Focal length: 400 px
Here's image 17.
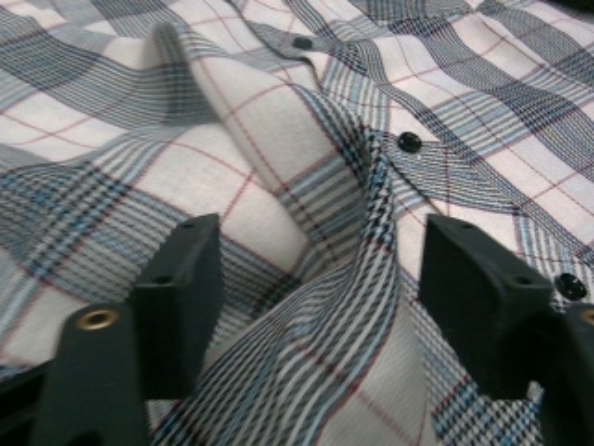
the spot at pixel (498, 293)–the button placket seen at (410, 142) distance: 12.5 cm.
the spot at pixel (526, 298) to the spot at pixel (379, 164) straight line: 5.1 cm.
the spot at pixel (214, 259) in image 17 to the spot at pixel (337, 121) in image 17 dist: 5.8 cm.
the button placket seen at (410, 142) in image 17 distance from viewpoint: 18.5 cm.
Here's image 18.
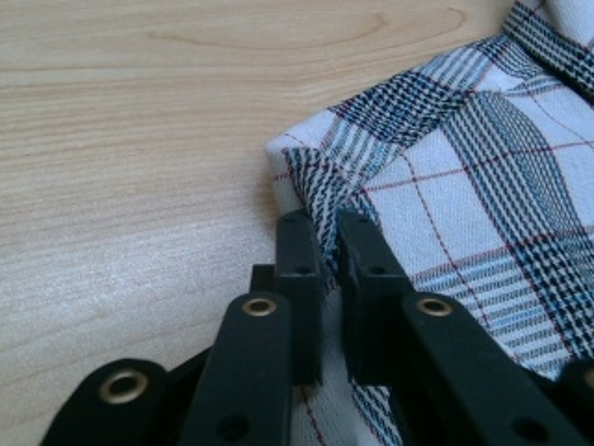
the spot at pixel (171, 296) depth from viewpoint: 10.4 cm.
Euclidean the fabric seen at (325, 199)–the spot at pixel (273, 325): 4.2 cm.
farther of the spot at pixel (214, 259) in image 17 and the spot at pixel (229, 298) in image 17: The spot at pixel (229, 298) in image 17.
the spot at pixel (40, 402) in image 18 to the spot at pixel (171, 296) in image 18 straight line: 3.7 cm.
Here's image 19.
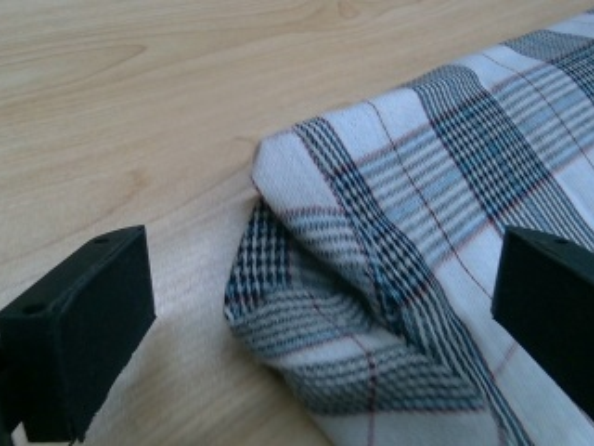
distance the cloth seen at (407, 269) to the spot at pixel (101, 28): 15.5 cm.
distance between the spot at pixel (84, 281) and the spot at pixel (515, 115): 15.1 cm.
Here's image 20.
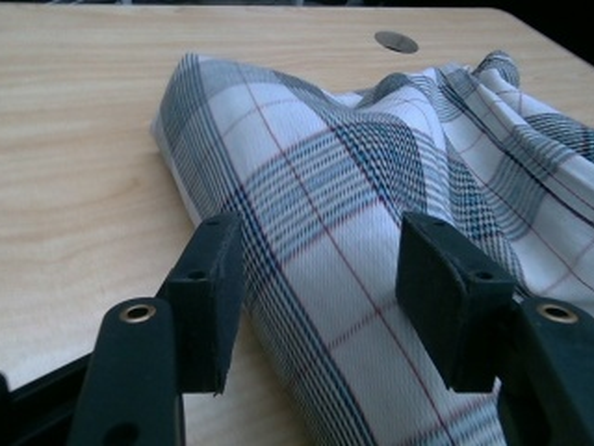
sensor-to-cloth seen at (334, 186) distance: 16.1 cm.
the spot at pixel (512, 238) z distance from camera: 24.5 cm.
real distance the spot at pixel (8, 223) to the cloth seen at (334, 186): 16.7 cm.
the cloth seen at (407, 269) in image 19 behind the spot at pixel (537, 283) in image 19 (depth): 2.7 cm.
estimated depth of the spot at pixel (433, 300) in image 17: 9.6 cm.
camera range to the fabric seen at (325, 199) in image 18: 10.0 cm.
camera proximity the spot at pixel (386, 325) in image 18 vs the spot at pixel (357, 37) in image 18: The spot at pixel (386, 325) in image 18.
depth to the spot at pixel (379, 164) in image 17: 10.9 cm.
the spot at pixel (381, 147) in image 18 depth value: 12.3 cm.
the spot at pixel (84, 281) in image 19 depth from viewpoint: 6.6 cm.
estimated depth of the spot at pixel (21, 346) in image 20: 16.3 cm.
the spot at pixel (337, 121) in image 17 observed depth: 11.9 cm.
